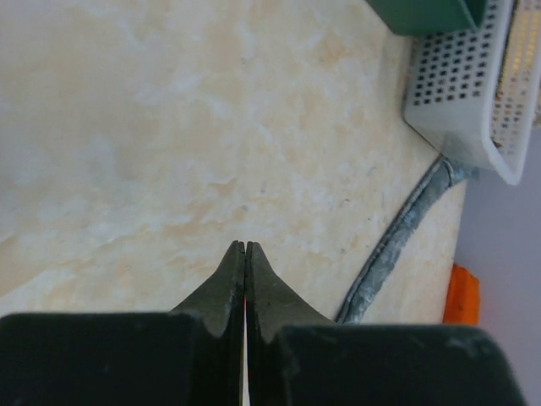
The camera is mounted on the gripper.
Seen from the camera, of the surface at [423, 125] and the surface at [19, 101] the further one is the surface at [423, 125].
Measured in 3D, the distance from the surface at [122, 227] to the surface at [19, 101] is 83 millimetres.
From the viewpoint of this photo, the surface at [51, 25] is 168 millimetres away.
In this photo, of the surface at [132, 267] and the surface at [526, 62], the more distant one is the surface at [526, 62].
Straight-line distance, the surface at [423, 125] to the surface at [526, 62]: 262 millimetres.
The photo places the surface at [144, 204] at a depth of 218 millimetres.
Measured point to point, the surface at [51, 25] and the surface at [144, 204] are 104 millimetres apart.
